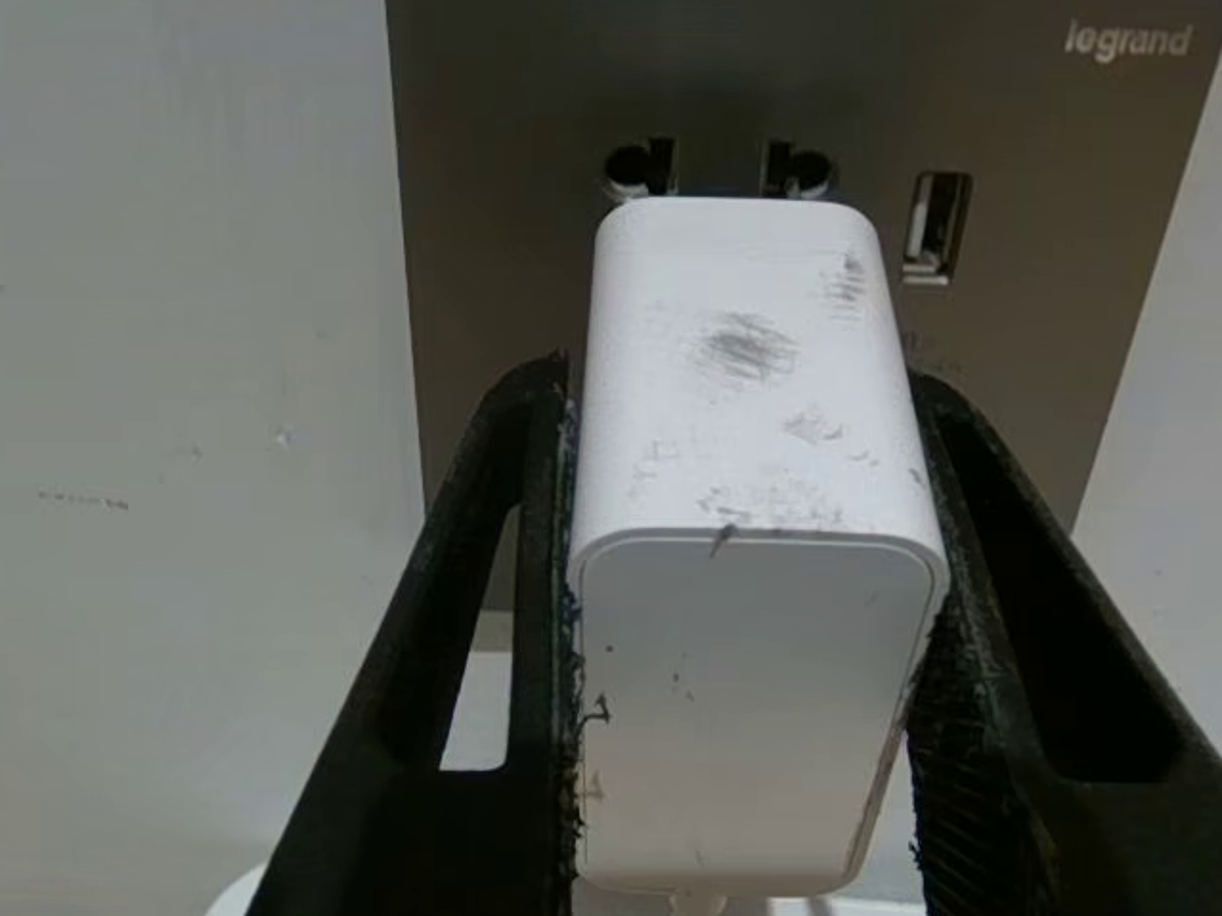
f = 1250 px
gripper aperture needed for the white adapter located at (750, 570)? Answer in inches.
The white adapter located at (750, 570): about 1.1 in.
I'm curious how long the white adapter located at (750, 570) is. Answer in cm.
Probably 6.9 cm.
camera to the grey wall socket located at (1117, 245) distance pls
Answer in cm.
Looks like 13.6 cm.
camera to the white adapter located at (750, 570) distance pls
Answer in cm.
I'd estimate 9.5 cm.
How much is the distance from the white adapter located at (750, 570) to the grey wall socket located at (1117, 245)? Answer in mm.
Just about 69 mm.
